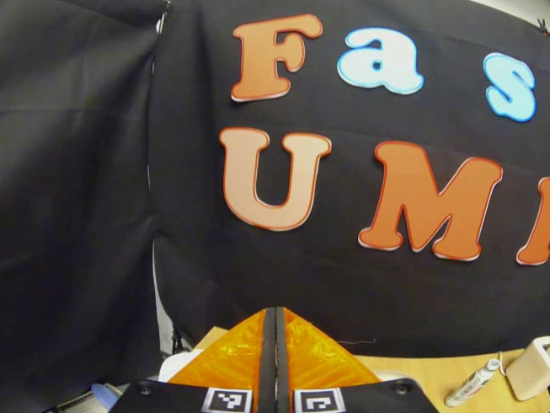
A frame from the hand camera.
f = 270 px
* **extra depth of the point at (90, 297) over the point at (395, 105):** 93 mm.
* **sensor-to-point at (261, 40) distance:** 682 mm.
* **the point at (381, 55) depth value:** 545 mm.
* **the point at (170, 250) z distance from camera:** 957 mm.
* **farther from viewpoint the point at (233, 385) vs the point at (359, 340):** The point at (359, 340).
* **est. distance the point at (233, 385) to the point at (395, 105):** 666 mm.
